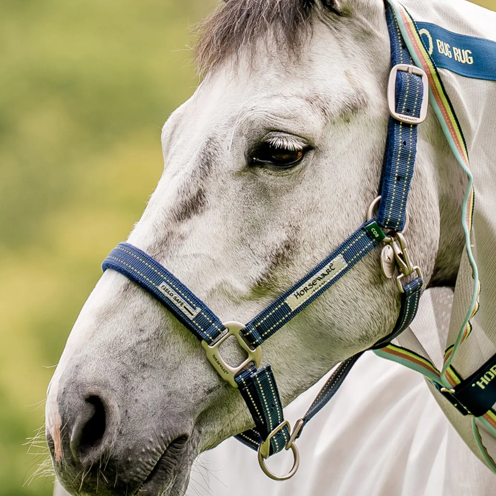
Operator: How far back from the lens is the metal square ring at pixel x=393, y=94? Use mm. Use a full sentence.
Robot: Looking through the camera, the metal square ring at pixel x=393, y=94 is about 1033 millimeters away.
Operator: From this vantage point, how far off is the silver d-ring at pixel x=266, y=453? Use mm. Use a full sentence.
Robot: The silver d-ring at pixel x=266, y=453 is at a depth of 1040 millimeters.
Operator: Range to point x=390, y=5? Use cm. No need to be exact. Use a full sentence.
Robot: From the lens, point x=390, y=5 is about 106 centimeters away.
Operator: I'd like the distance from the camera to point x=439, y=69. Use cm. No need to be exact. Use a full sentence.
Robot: The distance from the camera to point x=439, y=69 is 104 centimeters.
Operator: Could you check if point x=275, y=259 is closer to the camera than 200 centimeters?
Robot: Yes.
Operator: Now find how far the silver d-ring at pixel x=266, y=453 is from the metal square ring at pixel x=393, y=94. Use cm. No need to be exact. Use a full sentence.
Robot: The Euclidean distance from the metal square ring at pixel x=393, y=94 to the silver d-ring at pixel x=266, y=453 measures 36 centimeters.
